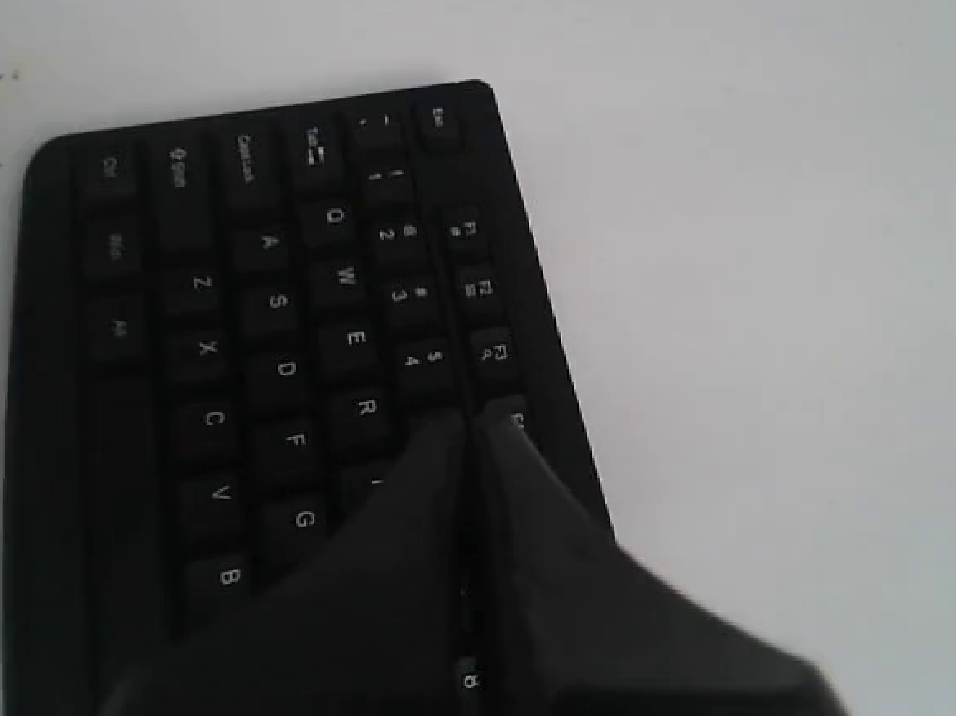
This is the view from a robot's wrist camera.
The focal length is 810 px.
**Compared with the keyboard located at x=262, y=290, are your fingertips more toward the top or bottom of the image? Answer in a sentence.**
The fingertips are closer to the bottom edge than the keyboard located at x=262, y=290.

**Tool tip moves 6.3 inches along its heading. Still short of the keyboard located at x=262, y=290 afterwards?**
no

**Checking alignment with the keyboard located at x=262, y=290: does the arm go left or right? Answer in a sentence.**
Relative to the end effector, the keyboard located at x=262, y=290 falls on the left.

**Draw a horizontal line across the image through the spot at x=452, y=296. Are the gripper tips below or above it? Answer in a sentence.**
In the image, the gripper tips are below the spot at x=452, y=296.

